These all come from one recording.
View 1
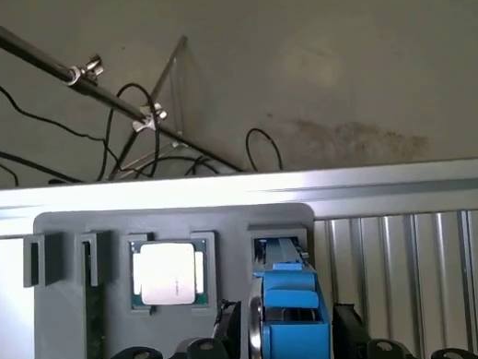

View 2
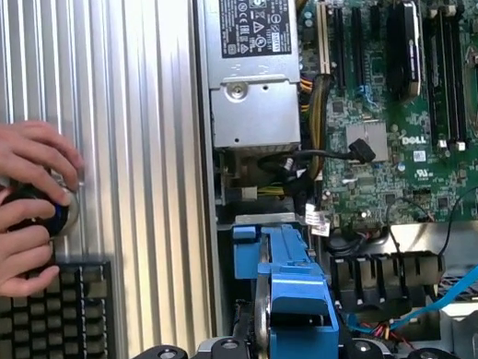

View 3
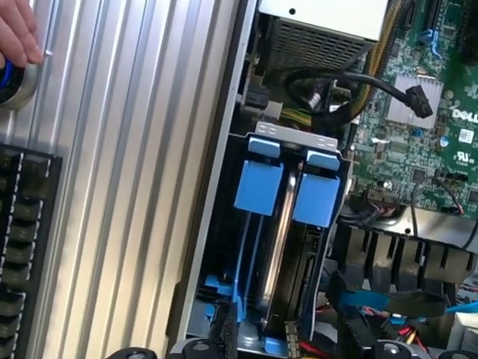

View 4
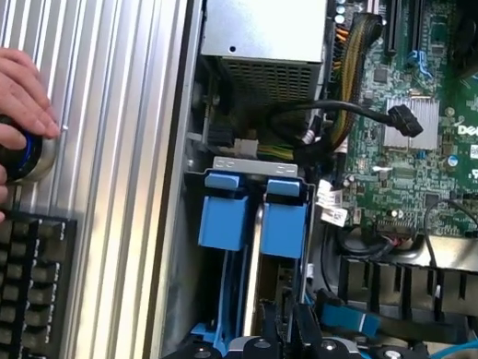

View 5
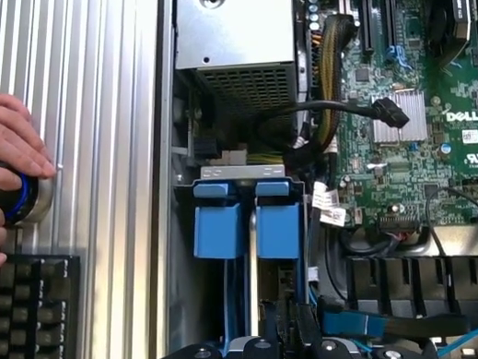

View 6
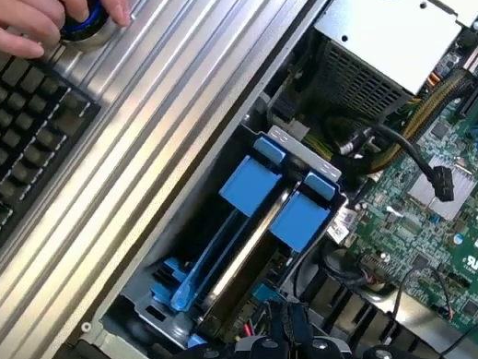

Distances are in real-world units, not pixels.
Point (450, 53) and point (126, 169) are 324 millimeters apart.
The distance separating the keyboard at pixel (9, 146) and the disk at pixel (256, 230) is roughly 267 millimeters.
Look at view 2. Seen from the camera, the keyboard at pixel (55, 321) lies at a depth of 409 millimeters.
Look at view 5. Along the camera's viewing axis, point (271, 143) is 306 millimeters out.
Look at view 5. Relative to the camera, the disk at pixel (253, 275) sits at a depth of 188 millimeters.
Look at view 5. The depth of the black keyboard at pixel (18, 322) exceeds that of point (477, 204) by 50 millimeters.
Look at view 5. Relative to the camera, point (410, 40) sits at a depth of 320 millimeters.
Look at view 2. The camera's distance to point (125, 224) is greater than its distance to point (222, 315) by 178 millimeters.
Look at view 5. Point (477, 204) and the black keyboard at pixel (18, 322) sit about 408 millimeters from each other.
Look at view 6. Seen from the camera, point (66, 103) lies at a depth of 341 millimeters.
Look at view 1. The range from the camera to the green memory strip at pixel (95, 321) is 258 millimeters.
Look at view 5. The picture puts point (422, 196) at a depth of 301 millimeters.
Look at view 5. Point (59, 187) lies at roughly 389 millimeters from the camera.
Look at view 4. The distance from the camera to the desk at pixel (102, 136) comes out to 381 millimeters.
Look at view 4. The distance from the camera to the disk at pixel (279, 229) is 186 millimeters.
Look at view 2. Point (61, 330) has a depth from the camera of 411 millimeters.
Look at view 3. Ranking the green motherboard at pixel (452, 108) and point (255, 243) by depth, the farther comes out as the green motherboard at pixel (452, 108).
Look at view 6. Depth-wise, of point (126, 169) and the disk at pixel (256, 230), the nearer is the disk at pixel (256, 230).
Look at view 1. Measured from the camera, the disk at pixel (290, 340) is 113 millimeters away.
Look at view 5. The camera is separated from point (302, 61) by 347 millimeters.
